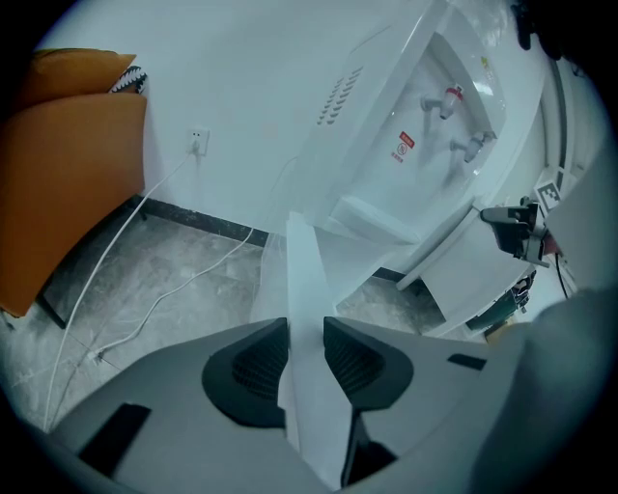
Q: How far from the camera would you say the wall socket is (centimetres)? Reply in plain English.
A: That's 34.7 cm.
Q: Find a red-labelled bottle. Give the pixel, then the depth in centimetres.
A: I can't see the red-labelled bottle here.
